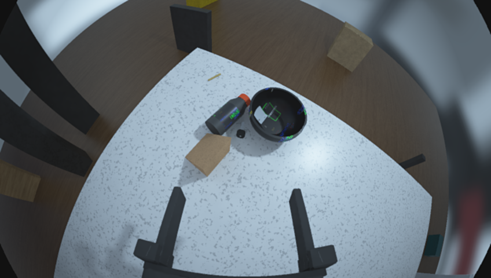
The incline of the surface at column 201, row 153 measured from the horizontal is 49 degrees.
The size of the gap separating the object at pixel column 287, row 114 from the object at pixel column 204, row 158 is 5.3 centimeters.
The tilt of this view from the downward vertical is 24 degrees.
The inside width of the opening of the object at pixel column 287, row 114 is 10.8 centimeters.
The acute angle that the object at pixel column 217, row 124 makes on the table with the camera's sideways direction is 50 degrees.
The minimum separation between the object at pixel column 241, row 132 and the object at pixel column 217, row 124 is 1.1 centimeters.
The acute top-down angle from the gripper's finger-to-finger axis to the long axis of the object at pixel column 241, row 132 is 80 degrees.
